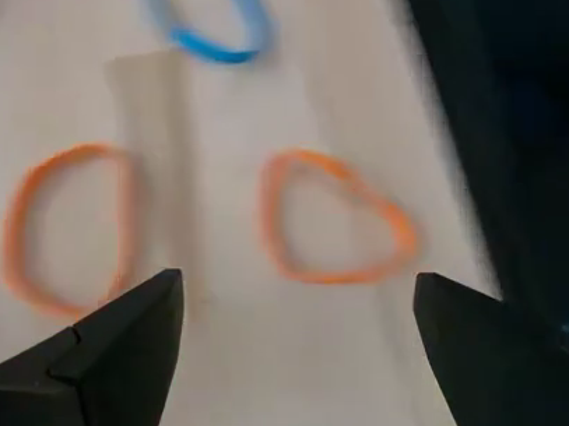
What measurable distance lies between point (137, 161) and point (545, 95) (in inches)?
7.41

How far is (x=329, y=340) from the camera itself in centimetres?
18.2

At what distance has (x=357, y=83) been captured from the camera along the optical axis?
204 millimetres

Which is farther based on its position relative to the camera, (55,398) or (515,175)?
(515,175)

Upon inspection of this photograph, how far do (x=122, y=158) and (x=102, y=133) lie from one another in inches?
0.52

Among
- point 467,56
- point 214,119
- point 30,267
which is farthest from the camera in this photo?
point 467,56

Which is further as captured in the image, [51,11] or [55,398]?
[51,11]

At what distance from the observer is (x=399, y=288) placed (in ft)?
0.624

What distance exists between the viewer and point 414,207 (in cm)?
19.8

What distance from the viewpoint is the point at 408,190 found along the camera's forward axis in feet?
0.652

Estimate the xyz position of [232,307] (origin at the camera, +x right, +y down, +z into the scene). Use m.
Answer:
(-0.020, 0.037, 0.177)

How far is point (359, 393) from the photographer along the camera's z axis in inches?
7.08

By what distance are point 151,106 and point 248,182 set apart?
5.1cm

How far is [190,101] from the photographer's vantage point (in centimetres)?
18.9

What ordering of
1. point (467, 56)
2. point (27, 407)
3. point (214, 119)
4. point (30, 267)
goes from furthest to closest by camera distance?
point (467, 56)
point (214, 119)
point (30, 267)
point (27, 407)

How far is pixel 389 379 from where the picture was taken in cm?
18.3

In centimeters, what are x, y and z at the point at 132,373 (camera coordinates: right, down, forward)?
(-2.5, 2.7, 7.4)

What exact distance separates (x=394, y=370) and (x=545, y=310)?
2.87 inches

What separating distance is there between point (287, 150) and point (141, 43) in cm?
7.7

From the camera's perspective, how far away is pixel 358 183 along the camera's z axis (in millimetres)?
195

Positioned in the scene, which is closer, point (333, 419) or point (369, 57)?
point (333, 419)

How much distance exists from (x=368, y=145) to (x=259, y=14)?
0.249 ft

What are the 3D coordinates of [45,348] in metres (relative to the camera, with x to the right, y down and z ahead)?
(-0.037, 0.021, 0.067)
